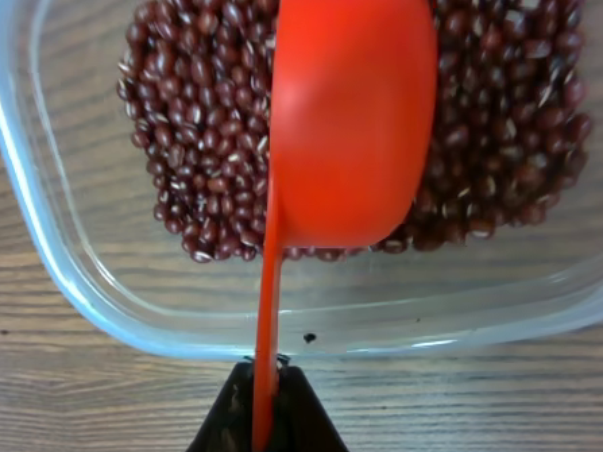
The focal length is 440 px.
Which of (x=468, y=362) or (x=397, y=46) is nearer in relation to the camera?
(x=397, y=46)

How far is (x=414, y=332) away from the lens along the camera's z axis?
18.1 cm

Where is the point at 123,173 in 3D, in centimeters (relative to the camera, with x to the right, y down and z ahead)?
(-7.7, -2.3, 18.6)

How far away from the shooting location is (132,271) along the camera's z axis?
19.8cm

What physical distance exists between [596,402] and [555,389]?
1.6 centimetres

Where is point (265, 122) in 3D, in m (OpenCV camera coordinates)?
(-0.011, -0.031, 0.130)

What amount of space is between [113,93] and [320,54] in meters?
0.125

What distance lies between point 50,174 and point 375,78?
0.167m

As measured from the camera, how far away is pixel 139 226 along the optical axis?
0.191 metres

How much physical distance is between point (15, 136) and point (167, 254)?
92 mm

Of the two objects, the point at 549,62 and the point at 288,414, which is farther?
the point at 549,62

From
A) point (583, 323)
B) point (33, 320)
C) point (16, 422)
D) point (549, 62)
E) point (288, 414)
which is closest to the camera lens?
point (288, 414)

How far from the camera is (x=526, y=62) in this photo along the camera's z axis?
116 mm

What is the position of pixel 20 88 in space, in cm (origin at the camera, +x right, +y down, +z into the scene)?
(-12.3, -6.0, 18.4)

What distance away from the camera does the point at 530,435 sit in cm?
18.3

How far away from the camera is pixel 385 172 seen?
0.302ft

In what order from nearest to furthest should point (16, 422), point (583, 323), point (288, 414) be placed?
point (288, 414), point (583, 323), point (16, 422)

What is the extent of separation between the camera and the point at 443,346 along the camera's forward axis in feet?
0.590

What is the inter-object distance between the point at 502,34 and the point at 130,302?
0.181 meters

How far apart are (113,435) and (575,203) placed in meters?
0.240

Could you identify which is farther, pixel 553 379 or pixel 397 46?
pixel 553 379

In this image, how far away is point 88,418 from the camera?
8.97 inches

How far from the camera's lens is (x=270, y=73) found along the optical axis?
126 millimetres
